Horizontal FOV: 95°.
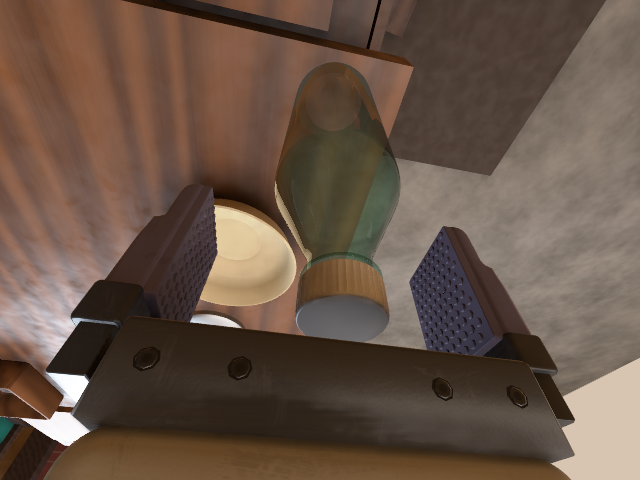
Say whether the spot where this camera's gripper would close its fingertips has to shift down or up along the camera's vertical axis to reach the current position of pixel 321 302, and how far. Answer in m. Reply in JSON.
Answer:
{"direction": "down", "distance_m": 0.021}

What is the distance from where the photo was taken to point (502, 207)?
139.9cm

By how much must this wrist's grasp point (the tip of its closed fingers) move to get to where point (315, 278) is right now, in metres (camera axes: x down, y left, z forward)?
(0.013, 0.003, -0.028)

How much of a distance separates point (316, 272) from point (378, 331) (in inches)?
1.27

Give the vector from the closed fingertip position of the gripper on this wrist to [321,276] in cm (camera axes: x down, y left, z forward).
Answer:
(1.3, 0.1, -2.9)

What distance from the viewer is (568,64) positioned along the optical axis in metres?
0.998

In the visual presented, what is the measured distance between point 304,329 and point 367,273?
0.031 metres

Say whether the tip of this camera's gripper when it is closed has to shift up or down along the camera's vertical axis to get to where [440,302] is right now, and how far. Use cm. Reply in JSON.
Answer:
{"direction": "down", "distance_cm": 2.5}

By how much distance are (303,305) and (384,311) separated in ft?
0.091

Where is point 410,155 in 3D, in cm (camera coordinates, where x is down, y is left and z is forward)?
(-35.2, -37.7, 121.9)

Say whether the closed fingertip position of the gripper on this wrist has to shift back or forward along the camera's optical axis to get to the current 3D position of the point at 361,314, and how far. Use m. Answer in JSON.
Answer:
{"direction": "back", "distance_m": 0.030}

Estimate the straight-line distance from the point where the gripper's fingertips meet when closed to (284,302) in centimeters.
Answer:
39.0

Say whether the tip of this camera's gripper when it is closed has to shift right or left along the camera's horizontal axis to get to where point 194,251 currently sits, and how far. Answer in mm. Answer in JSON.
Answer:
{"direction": "left", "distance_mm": 46}

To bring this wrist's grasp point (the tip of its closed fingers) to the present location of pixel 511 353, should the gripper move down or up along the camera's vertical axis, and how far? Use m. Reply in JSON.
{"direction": "down", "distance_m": 0.032}

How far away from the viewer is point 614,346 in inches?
88.28

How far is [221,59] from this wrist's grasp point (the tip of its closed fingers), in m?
0.224

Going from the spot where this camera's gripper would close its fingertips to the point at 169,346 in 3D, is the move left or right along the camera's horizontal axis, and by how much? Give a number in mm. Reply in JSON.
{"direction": "left", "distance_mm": 32}

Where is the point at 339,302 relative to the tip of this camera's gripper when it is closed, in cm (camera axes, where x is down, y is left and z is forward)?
(2.1, -0.5, -3.5)

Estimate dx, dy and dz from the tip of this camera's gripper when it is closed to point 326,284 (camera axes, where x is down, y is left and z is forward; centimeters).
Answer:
(1.5, 0.0, -3.3)

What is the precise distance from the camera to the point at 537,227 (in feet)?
4.845
